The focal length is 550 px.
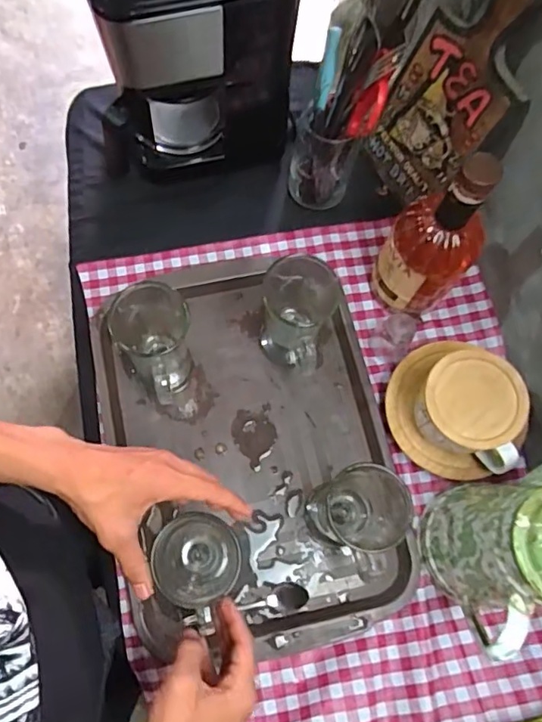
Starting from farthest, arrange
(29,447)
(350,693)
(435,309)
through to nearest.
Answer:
(435,309)
(350,693)
(29,447)

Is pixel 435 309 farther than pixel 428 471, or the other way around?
pixel 435 309

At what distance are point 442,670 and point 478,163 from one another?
47.9 cm

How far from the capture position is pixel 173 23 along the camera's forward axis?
0.50m

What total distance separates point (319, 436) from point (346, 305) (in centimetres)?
16.5

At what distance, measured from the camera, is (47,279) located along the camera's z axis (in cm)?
135.4

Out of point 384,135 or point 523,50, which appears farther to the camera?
point 384,135

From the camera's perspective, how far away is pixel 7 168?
4.707ft

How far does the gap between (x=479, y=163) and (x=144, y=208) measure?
410 mm

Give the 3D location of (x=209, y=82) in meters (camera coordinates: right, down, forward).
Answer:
(-0.063, -0.284, 0.569)

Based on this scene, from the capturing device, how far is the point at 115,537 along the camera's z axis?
0.41 meters

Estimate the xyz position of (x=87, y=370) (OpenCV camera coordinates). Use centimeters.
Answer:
(-21.6, 1.2, 64.1)

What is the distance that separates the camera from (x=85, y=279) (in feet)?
2.20

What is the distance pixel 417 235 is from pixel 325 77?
0.635 ft

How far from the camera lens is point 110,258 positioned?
680 mm

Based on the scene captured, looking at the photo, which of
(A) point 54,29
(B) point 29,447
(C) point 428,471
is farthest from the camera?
(A) point 54,29

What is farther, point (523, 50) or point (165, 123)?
point (165, 123)

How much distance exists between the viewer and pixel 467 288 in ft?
2.27

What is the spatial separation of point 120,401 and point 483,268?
460mm

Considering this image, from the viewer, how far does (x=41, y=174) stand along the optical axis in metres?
1.43

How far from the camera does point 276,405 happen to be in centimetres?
64.1

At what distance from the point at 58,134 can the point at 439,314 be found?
118.9 centimetres

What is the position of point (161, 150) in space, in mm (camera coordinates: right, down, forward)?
(-132, -254, 669)
